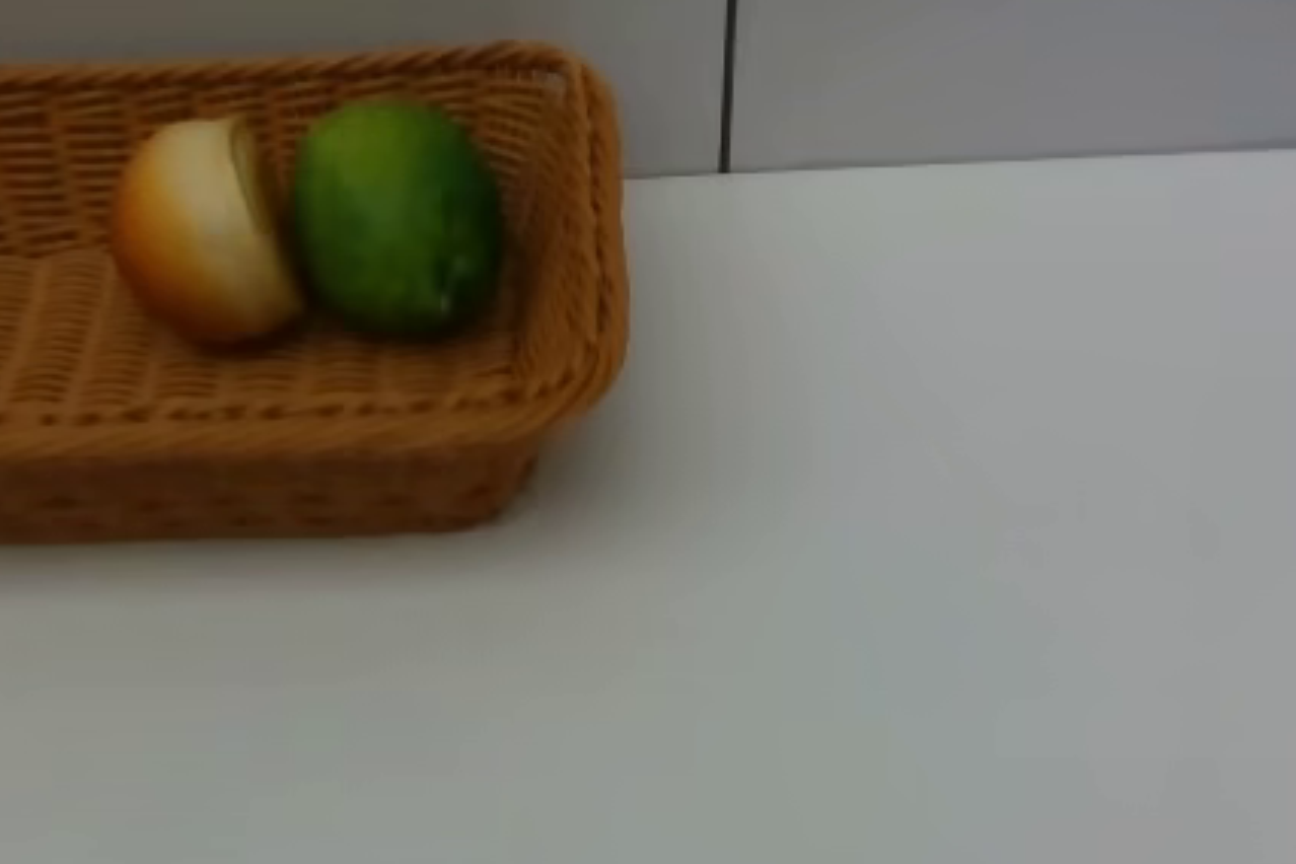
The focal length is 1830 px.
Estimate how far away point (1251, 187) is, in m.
0.60
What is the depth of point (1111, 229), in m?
0.59
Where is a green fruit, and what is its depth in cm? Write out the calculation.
Location: (397, 199)
Opposite edges: (398, 101), (398, 333)
Size in the image = 333 − 101 = 232 px
Actual size ≈ 6.7 cm
Distance = focal length × actual size / size in the image = 1830 × 6.7 / 232 = 52.8 cm
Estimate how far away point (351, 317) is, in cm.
54.7
